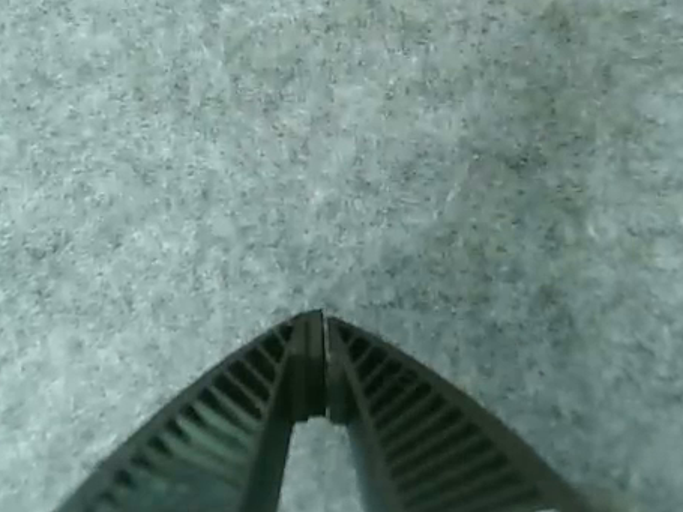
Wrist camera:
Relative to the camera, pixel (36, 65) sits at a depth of 7.1 in.
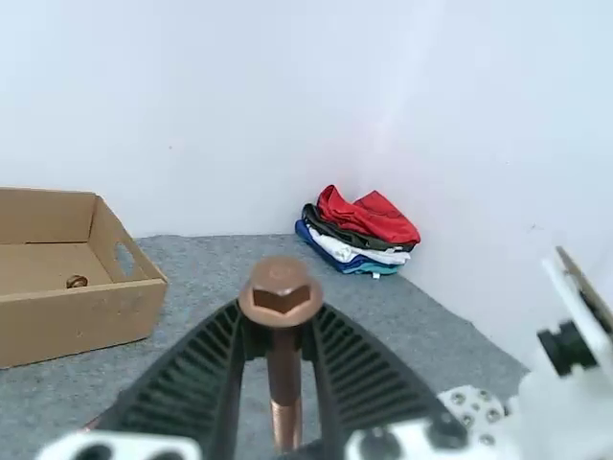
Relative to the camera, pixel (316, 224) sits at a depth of 30.2 in.
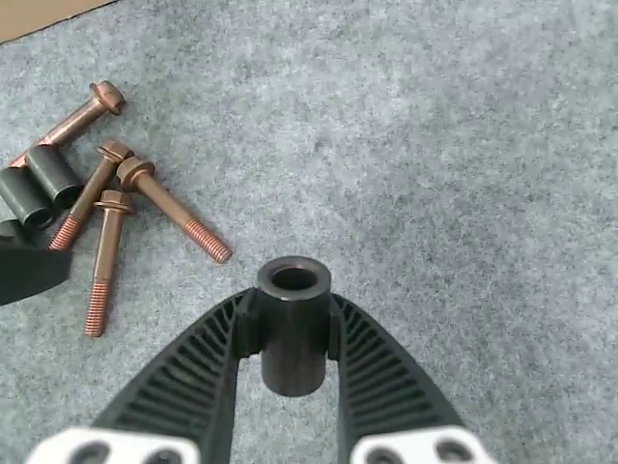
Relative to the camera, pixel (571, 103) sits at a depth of 8.8 in.
